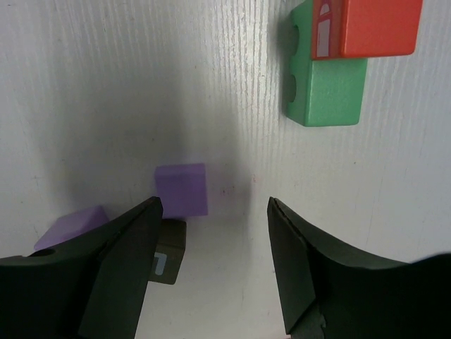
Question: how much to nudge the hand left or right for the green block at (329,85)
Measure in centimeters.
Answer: right by 5.6cm

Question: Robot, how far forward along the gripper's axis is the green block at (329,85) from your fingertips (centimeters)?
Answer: roughly 3.6cm

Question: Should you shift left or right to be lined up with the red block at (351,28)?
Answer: right

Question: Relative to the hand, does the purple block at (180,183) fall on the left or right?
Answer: left

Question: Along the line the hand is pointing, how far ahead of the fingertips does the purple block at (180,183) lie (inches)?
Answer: roughly 0.5in

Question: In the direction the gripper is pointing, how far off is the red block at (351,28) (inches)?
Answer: roughly 0.8in

